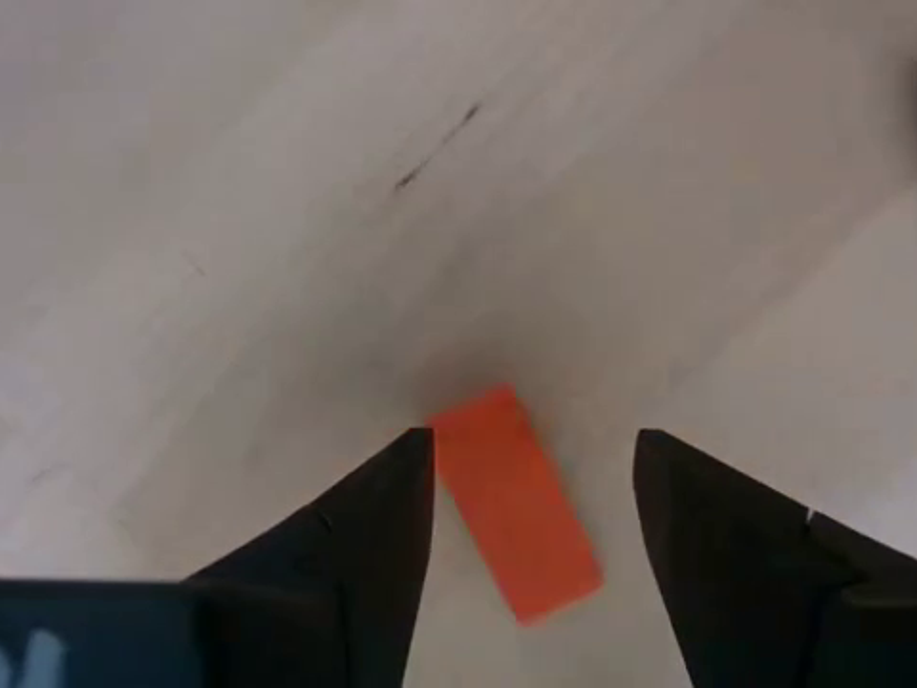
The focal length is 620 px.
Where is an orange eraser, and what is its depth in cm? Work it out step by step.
Location: (495, 467)
Edges: (463, 408), (567, 603)
Size in pixels = √((567 − 463)² + (603 − 408)²) = 221 px
True size ≈ 4.5 cm
Depth = focal length × true size ÷ size in pixels = 620 × 4.5 ÷ 221 = 12.6 cm
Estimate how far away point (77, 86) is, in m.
0.105
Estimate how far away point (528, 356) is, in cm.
12.0
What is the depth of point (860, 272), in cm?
12.3
